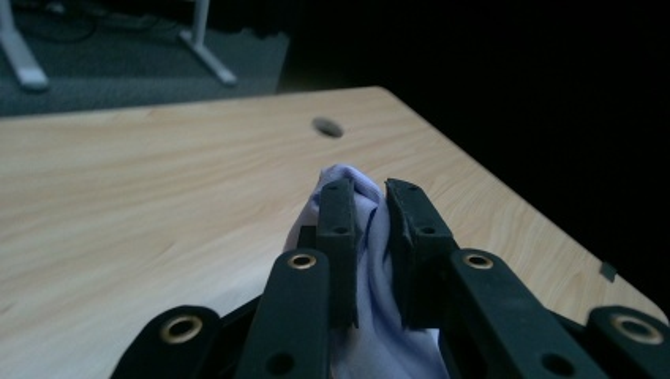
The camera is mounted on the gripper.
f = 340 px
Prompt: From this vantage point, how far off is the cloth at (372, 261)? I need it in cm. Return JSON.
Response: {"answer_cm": 9.2}

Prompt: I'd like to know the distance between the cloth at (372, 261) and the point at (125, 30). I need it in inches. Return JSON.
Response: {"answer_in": 82.2}

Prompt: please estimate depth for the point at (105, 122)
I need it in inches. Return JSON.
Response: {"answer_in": 13.2}

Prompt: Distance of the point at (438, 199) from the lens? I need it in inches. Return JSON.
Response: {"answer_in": 18.9}

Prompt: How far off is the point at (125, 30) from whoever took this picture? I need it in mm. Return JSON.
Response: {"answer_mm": 1698}

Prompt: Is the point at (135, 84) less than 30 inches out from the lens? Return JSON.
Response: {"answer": false}

